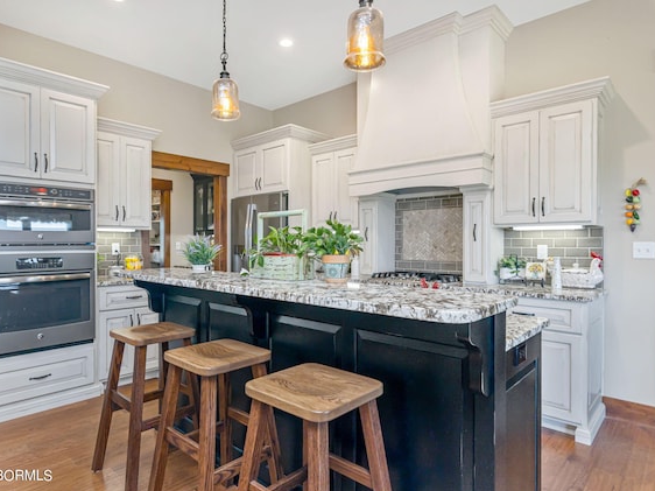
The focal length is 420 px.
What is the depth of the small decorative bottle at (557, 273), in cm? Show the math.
Edge pixels: (556, 256), (556, 293)
Real span ≈ 25.9 cm
Span in pixels = 293 - 256 = 37 px
Depth = focal length × real span / span in pixels = 420 × 25.9 / 37 = 294.0 cm
